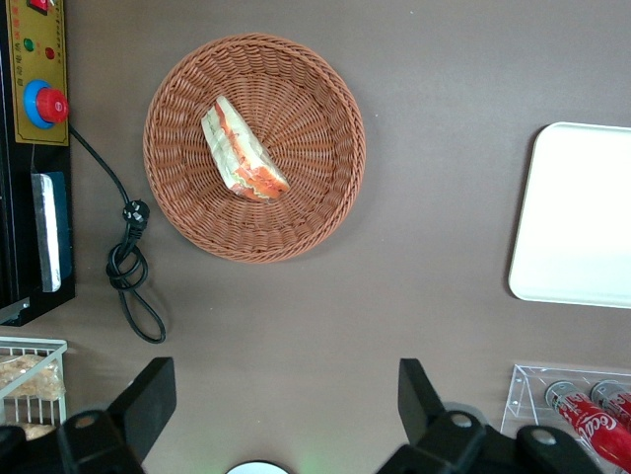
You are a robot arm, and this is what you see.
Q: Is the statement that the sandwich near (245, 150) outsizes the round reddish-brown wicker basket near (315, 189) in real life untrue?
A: yes
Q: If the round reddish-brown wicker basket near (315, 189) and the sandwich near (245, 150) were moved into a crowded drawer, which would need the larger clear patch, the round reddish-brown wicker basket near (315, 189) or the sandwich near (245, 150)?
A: the round reddish-brown wicker basket
